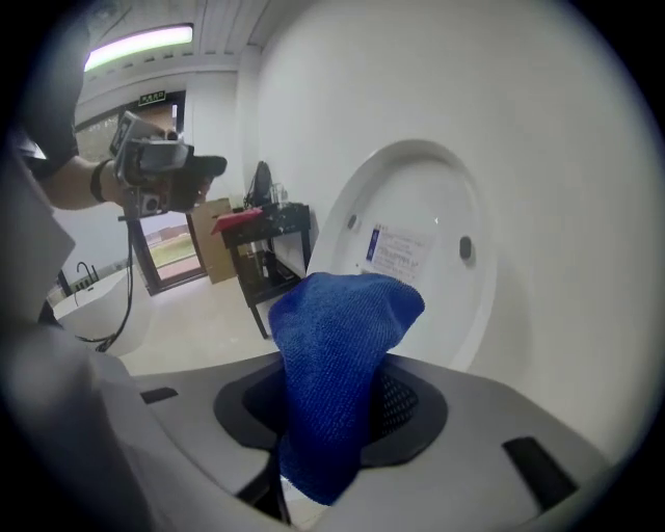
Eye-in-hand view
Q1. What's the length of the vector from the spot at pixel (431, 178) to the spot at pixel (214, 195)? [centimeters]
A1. approximately 187.4 cm

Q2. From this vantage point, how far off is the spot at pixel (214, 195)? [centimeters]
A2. approximately 132.8 cm

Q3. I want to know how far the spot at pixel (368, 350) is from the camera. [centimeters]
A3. approximately 7.9 cm

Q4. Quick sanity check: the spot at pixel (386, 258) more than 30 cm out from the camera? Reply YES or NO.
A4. YES

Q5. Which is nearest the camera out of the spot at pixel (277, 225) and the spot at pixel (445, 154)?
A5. the spot at pixel (445, 154)

